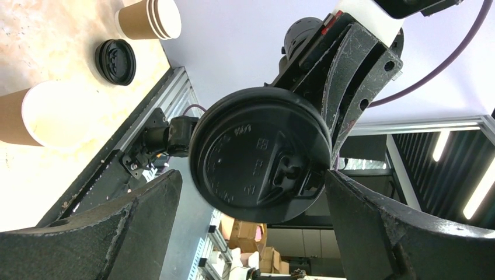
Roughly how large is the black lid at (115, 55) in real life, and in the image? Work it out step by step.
Physical span: about 8.9 cm
Opposite edges: (115, 39), (115, 84)
Span in pixels = 84 - 39 = 45 px
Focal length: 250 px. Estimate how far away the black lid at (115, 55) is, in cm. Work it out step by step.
Distance from the camera = focal length * physical span / span in pixels = 250 * 8.9 / 45 = 49.4 cm
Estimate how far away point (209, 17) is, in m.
0.71
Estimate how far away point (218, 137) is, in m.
0.14
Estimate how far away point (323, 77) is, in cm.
20.2
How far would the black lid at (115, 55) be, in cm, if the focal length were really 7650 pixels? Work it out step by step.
Distance from the camera = focal length * physical span / span in pixels = 7650 * 8.9 / 45 = 1513.0 cm
